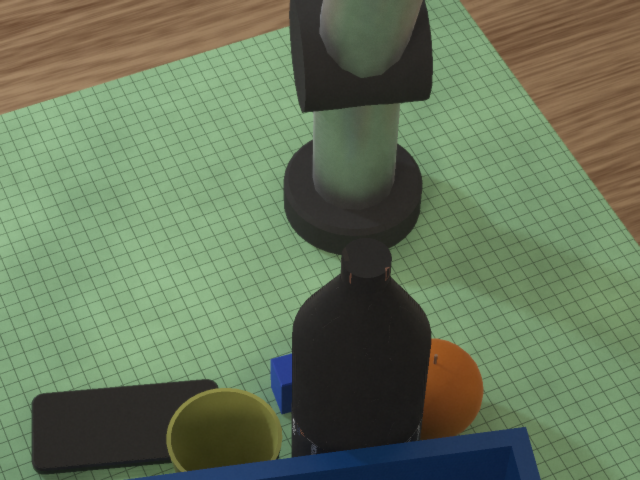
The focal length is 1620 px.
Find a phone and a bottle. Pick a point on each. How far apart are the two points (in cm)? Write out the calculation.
Phone: pixel (106, 425), depth ≈ 123.4 cm
Bottle: pixel (359, 358), depth ≈ 98.0 cm
Offset across the image ≈ 20.0 cm
Depth offset = 123.4 - 98.0 = 25.4 cm
Straight-line distance = sqrt(offset across the image^2 + depth offset^2) = sqrt(20.0^2 + 25.4^2) = 32.3 cm
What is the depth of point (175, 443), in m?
1.13
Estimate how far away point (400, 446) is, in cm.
103.9
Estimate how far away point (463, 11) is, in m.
1.54
